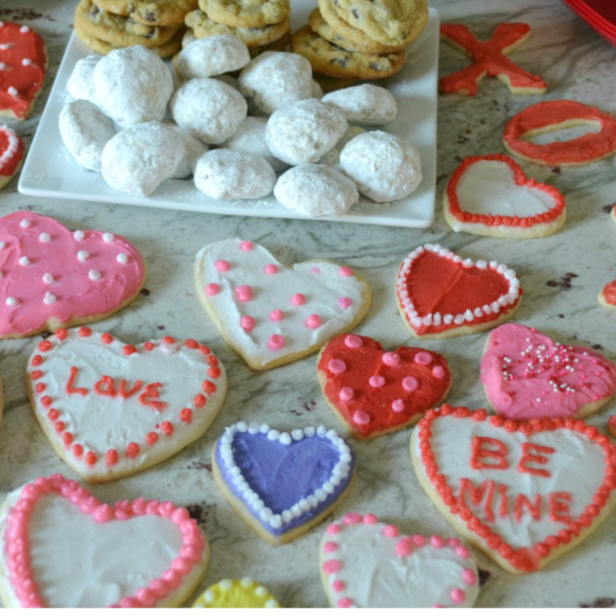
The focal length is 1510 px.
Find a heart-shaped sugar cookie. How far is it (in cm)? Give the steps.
Pixel: (516, 482)
Edge pixels: (410, 453), (611, 506)
Apparent span = √((611 − 410)² + (506 − 453)²) = 208 px
Real span ≈ 9.0 cm
Depth = focal length × real span ÷ apparent span = 1510 × 9.0 ÷ 208 = 65.3 cm
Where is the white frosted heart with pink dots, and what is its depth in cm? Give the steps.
Pixel: (277, 301)
Edge pixels: (196, 284), (364, 317)
Apparent span = √((364 − 196)² + (317 − 284)²) = 171 px
Real span ≈ 8.2 cm
Depth = focal length × real span ÷ apparent span = 1510 × 8.2 ÷ 171 = 72.4 cm
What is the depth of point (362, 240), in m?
0.761
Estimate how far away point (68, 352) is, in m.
0.698
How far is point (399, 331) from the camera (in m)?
0.719
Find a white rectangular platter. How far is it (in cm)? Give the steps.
Pixel: (186, 197)
Edge pixels: (21, 172), (433, 133)
Apparent span = √((433 − 21)² + (172 − 133)²) = 414 px
Real span ≈ 21.2 cm
Depth = focal length × real span ÷ apparent span = 1510 × 21.2 ÷ 414 = 77.3 cm
